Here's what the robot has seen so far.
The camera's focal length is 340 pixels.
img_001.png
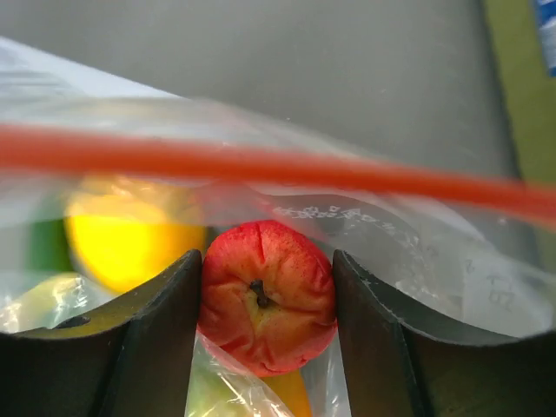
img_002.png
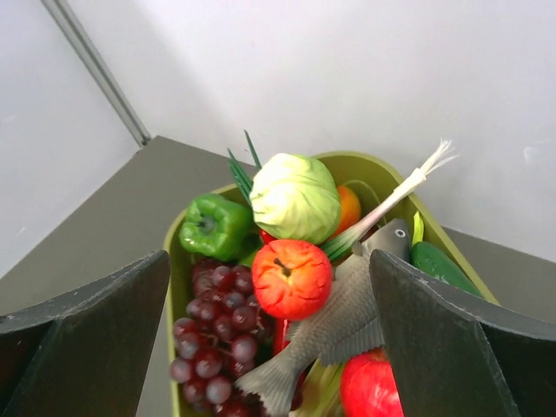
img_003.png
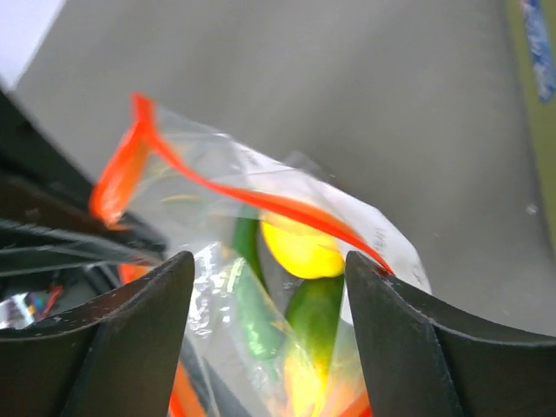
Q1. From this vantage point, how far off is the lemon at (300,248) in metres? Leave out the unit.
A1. 0.263

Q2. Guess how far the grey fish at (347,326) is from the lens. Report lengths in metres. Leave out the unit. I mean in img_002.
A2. 0.276

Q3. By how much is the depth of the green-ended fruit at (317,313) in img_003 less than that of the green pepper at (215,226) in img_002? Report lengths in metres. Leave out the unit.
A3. 0.081

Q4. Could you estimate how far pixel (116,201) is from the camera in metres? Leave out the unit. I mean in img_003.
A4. 0.144

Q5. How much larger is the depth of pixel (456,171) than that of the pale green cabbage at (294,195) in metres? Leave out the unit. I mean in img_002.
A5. 0.116

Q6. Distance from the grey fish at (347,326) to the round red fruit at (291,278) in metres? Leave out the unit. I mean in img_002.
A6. 0.066

